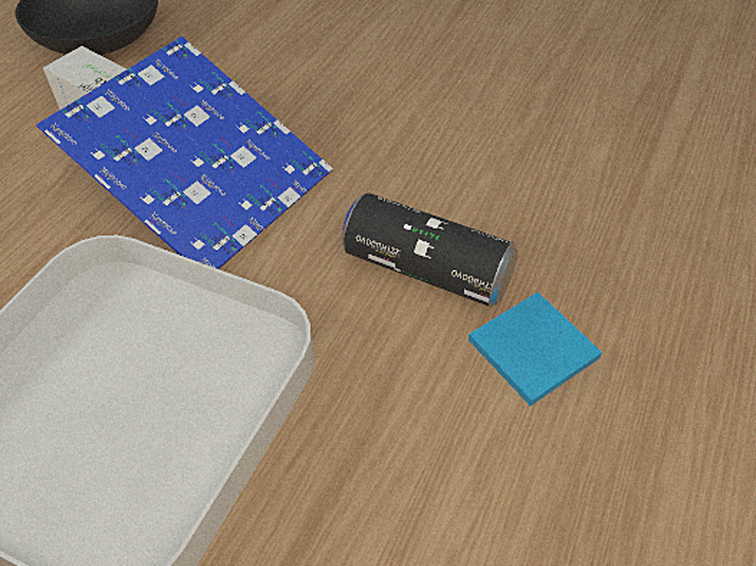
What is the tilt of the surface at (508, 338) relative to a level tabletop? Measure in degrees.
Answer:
0
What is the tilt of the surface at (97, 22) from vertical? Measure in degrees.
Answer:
88
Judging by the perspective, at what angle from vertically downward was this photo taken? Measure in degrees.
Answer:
39
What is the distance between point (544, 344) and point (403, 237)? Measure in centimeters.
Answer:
13.3
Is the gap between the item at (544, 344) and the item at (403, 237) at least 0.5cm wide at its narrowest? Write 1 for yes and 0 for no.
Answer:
1
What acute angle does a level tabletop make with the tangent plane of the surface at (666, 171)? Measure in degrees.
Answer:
0
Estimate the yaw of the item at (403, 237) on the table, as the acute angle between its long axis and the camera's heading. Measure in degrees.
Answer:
62
